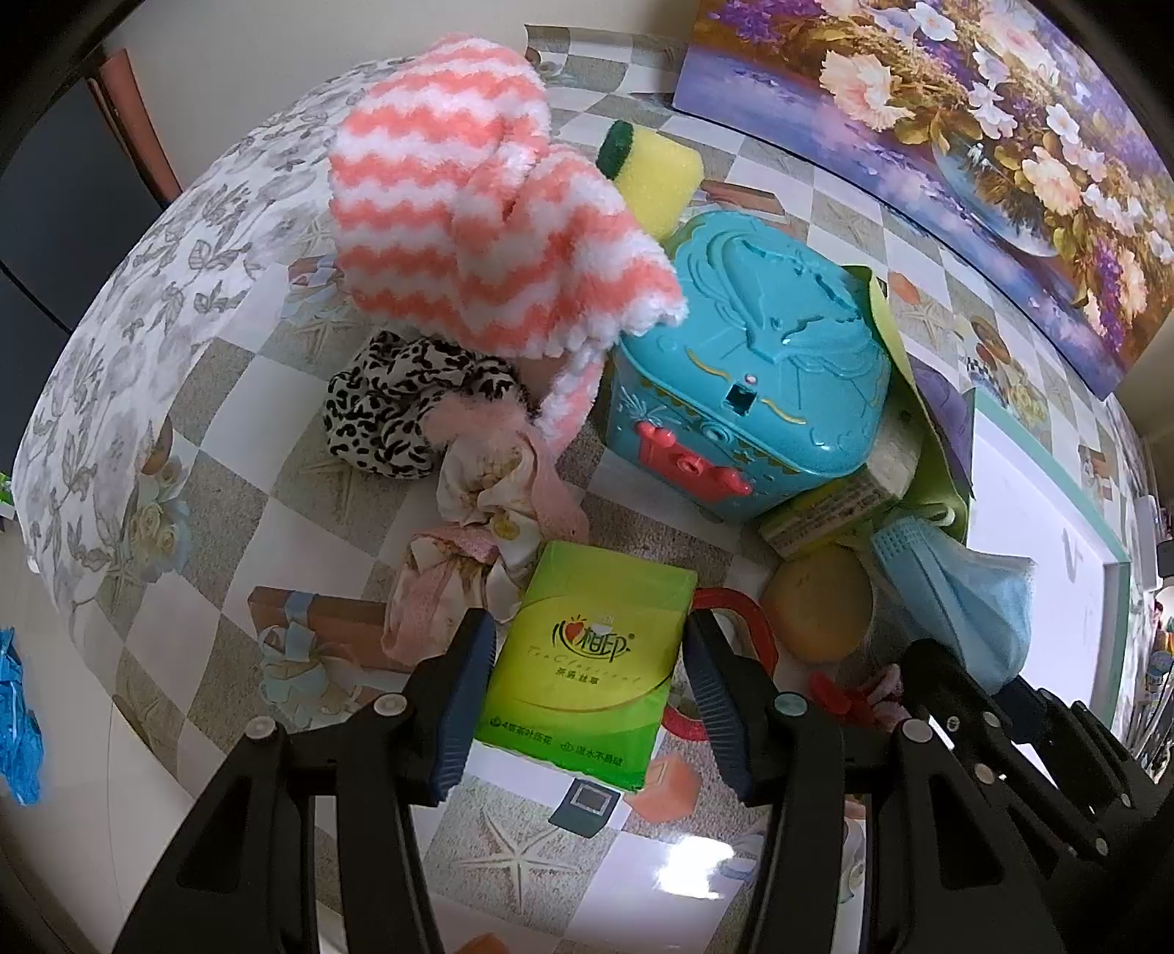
Which is nearer the right edge of the frame, the blue face mask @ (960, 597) or the green tissue pack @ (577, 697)? Return JSON.
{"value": "the blue face mask"}
Which half of the picture (right or left) would you mask so that the blue face mask disappears? Return JSON.
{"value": "right"}
If the photo is cropped starting at the lower edge, would the yellow sponge be removed before the blue face mask? Return JSON.
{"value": "no"}
Viewed upside down, would the yellow sponge look lower in the photo than the blue face mask? Return JSON.
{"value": "yes"}
